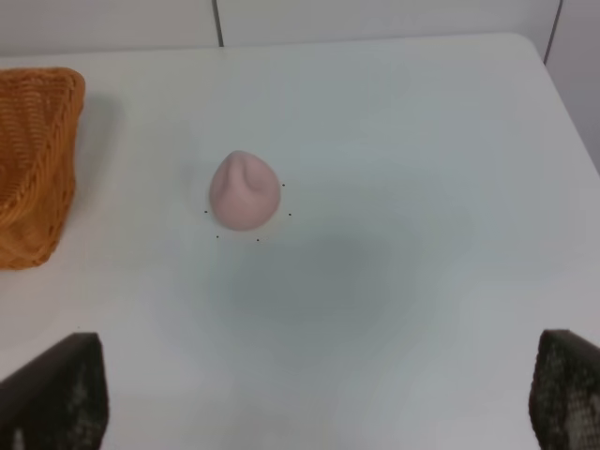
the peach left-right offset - 0.048 m left
